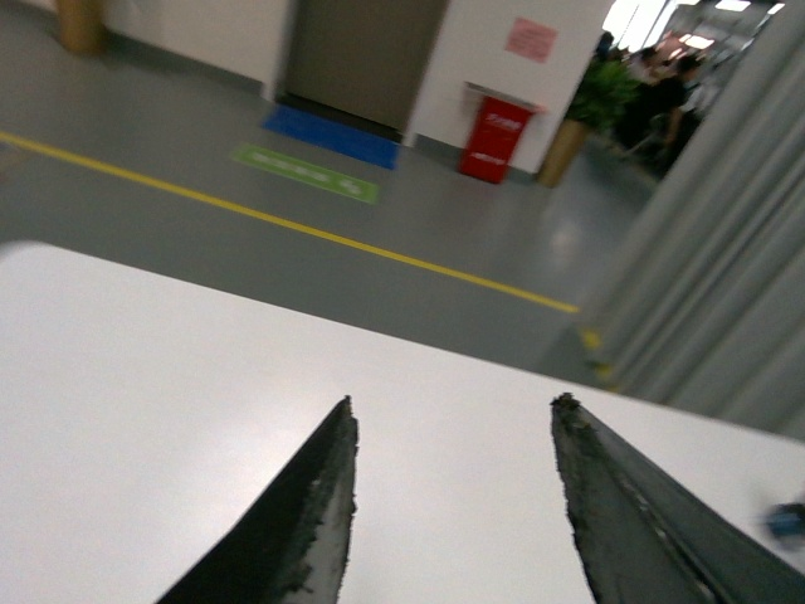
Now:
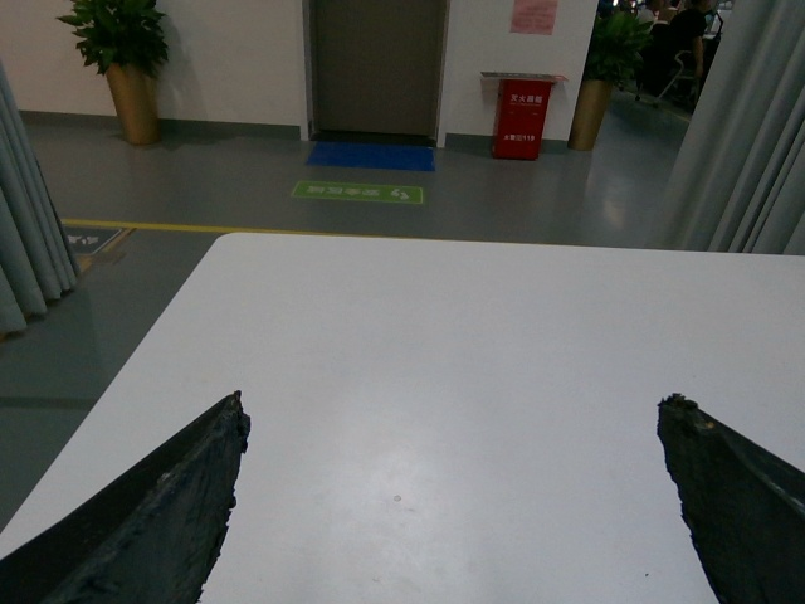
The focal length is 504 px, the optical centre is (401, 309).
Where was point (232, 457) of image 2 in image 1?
on the gripper
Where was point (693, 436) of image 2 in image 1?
on the gripper
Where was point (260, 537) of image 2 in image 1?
out of view
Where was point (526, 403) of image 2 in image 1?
out of view
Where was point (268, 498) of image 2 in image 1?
out of view
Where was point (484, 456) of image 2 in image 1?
out of view
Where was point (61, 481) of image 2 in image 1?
out of view
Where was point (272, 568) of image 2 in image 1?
out of view
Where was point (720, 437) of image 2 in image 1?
on the gripper
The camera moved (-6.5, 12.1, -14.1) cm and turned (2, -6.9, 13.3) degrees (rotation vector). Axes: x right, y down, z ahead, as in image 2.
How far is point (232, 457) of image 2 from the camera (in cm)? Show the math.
Same point in image 1: it moves with the camera, so can't triangulate
Estimated depth ≈ 9.2 cm
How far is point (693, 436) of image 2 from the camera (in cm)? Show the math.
Same point in image 1: it moves with the camera, so can't triangulate
Estimated depth ≈ 8.9 cm
